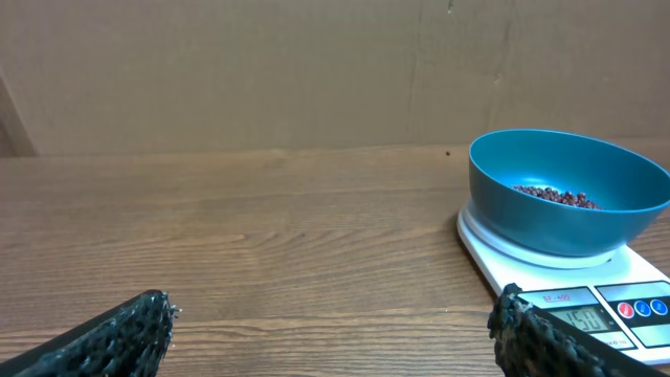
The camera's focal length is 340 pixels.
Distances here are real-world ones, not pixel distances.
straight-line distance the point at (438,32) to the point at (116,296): 55.5 cm
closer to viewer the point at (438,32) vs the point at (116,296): the point at (116,296)
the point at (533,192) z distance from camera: 38.6 cm
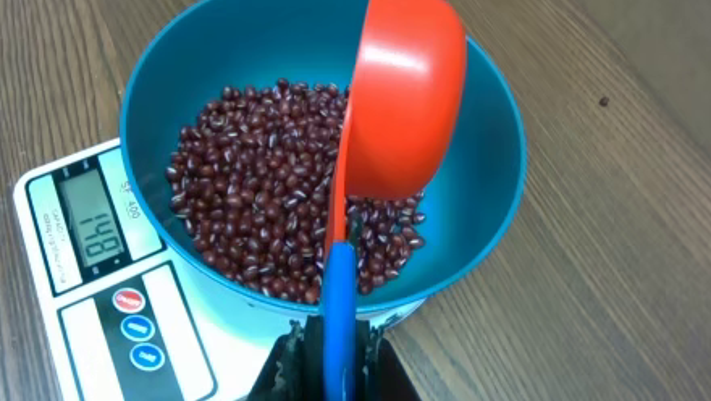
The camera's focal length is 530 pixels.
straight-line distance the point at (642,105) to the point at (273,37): 29.7 cm
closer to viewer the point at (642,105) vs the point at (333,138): the point at (333,138)
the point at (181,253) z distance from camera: 17.8 cm
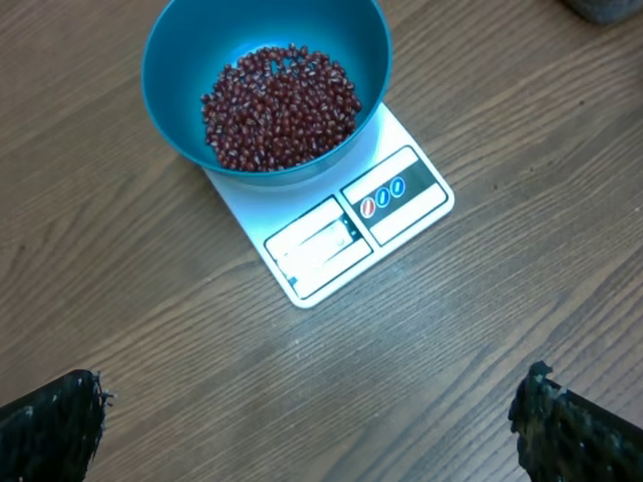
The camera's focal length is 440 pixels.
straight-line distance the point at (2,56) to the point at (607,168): 58.2 cm
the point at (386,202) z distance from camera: 34.5 cm
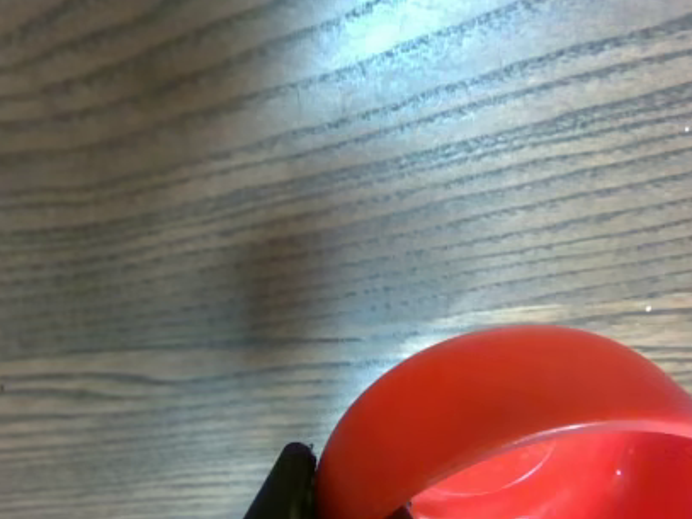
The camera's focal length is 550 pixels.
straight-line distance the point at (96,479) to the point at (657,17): 22.2 cm
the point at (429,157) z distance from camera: 15.6 cm
